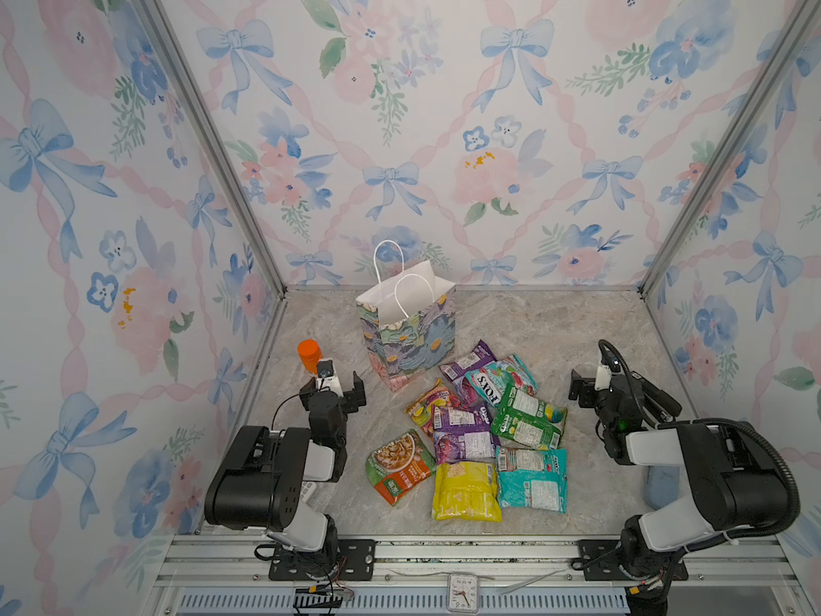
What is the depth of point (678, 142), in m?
0.92
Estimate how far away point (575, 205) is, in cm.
105.2
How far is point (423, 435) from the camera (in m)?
0.92
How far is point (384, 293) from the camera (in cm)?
89.3
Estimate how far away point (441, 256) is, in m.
1.18
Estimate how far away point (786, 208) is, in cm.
78.3
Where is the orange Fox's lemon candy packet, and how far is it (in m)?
(421, 409), 0.929 m
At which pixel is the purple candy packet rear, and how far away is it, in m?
(482, 355), 1.031 m
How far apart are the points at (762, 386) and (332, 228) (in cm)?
112.0
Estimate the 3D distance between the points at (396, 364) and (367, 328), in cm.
11.0
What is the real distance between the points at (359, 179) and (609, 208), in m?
0.68
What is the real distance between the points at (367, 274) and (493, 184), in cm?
48.5
